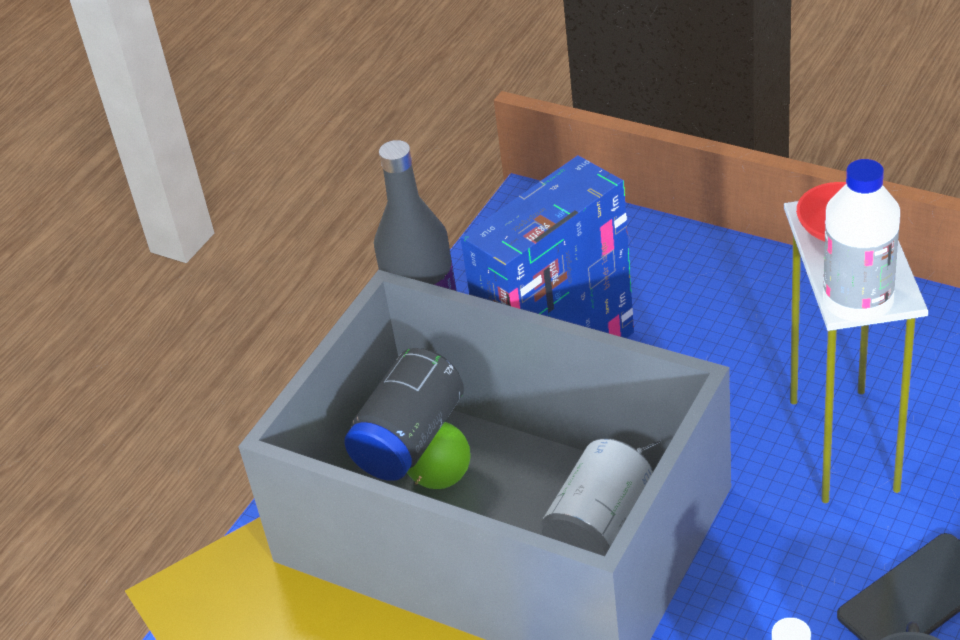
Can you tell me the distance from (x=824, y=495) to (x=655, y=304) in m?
0.33

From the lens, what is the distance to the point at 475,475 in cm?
177.0

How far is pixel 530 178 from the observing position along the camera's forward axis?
6.938 ft

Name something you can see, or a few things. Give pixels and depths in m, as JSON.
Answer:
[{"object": "box", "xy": [558, 251], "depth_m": 1.731}, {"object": "can", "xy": [597, 496], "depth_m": 1.638}]

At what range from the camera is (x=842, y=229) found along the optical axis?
4.759 feet

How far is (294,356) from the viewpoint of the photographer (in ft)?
10.37

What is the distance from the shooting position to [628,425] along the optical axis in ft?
5.63

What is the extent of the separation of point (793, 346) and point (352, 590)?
501 millimetres

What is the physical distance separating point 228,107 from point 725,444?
2.30 meters

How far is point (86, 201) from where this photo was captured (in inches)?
140.24

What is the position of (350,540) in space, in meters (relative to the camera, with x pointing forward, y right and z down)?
(1.622, -0.121, 0.206)

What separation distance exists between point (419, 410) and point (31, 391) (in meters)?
1.69

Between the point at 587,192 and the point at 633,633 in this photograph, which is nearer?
the point at 633,633

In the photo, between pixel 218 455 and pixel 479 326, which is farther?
pixel 218 455

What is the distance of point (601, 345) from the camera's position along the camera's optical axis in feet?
5.43

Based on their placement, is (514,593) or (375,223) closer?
(514,593)

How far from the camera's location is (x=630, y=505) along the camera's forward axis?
1.66 m

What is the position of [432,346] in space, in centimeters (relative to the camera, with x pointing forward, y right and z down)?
(178.3, -4.9, 2.7)
